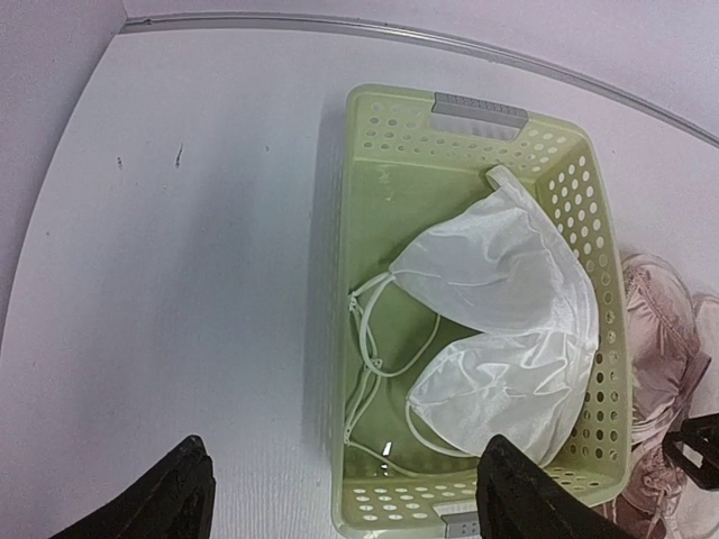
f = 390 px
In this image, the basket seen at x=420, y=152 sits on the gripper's right.
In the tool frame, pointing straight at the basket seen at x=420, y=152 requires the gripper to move up.
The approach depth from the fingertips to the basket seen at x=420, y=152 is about 26.3 cm.
